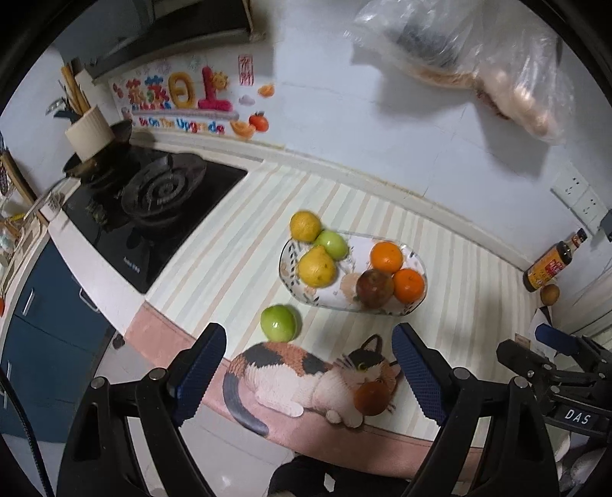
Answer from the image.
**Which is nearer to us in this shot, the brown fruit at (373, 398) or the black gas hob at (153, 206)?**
the brown fruit

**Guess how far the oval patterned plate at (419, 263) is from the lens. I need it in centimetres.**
about 41.8 centimetres

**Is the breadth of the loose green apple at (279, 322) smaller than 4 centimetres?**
no

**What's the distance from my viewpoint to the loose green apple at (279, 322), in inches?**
about 12.8 inches

